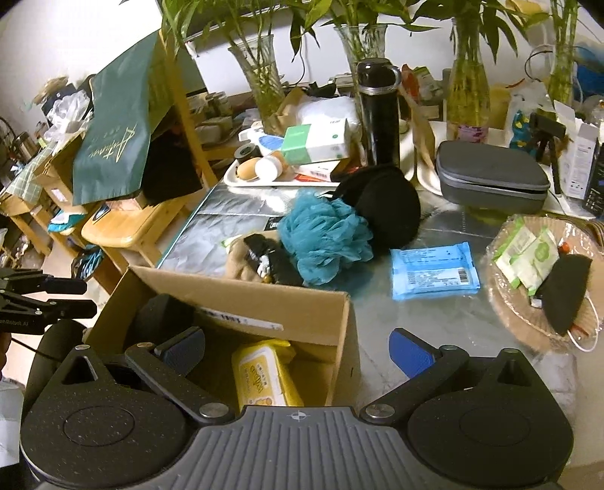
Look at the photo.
Measured from the camera, the closer of the point at x=168, y=215 and the point at x=90, y=262 is the point at x=168, y=215.
Relative to the camera, the point at x=256, y=349 sits at a depth of 31.0 centimeters.
Seen from the camera, the point at x=87, y=259 lies at a depth of 94.3 centimeters.
The segment joining the point at x=291, y=184 and the point at x=90, y=262 has a length of 92.0 centimeters.
